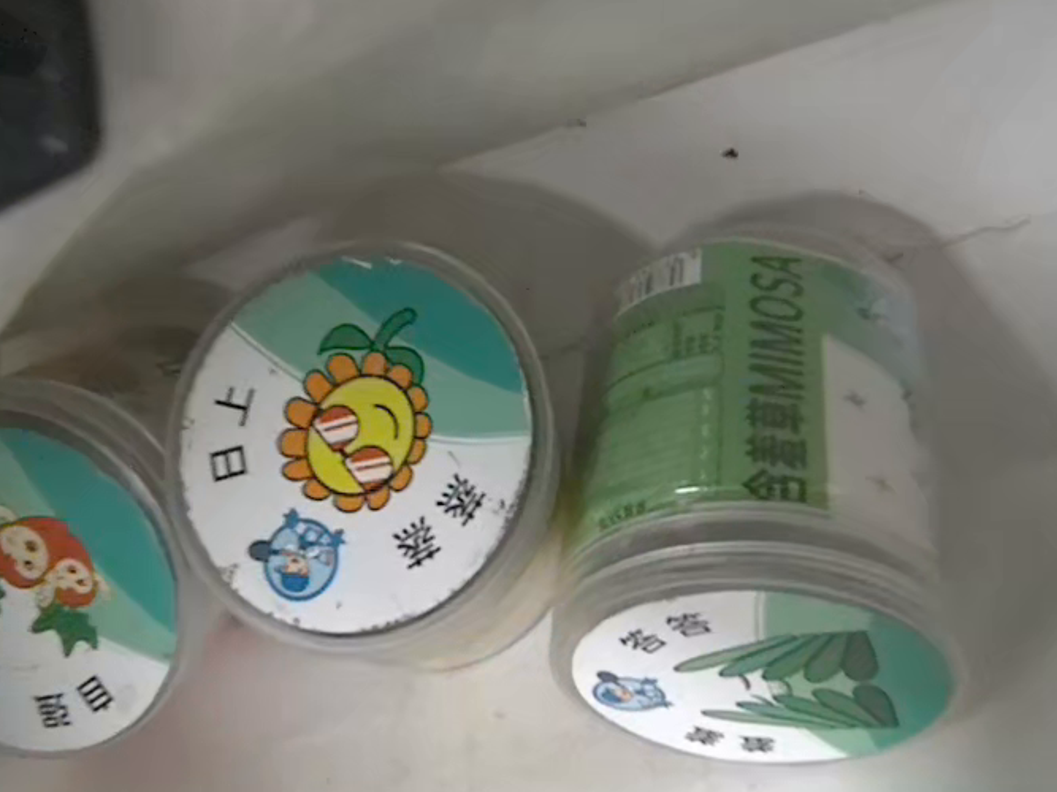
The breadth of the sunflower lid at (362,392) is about 7.5 cm.
